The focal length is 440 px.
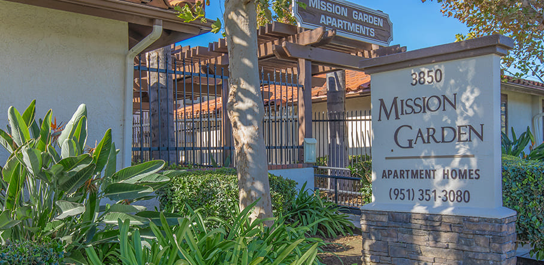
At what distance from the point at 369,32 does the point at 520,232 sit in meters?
5.71

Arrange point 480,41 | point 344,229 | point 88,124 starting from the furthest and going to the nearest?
1. point 344,229
2. point 88,124
3. point 480,41

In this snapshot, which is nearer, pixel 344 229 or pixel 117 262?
pixel 117 262

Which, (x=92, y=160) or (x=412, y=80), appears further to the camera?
(x=412, y=80)

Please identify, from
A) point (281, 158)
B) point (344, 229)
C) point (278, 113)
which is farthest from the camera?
point (278, 113)

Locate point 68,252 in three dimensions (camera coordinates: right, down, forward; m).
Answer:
(-1.65, 0.97, 3.55)

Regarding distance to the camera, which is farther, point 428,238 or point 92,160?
point 428,238

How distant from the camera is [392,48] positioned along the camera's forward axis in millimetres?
9273

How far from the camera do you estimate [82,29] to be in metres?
5.65

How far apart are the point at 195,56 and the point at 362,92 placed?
419 cm

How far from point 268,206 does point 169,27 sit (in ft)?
9.55

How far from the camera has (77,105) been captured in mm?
5637

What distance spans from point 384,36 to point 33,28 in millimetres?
7067

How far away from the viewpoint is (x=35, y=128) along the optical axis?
4254 millimetres

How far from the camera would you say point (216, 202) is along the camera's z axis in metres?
5.29

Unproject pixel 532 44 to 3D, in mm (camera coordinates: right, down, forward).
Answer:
(4802, -1627, 8062)

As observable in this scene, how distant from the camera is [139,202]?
5.91 meters

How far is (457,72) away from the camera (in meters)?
4.48

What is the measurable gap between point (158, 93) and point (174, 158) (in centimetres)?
196

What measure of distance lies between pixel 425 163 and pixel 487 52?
4.14 ft

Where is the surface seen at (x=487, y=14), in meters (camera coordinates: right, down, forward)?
(3.80, -2.08, 7.73)

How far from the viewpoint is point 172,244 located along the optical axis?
327cm

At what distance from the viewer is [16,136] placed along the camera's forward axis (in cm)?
388
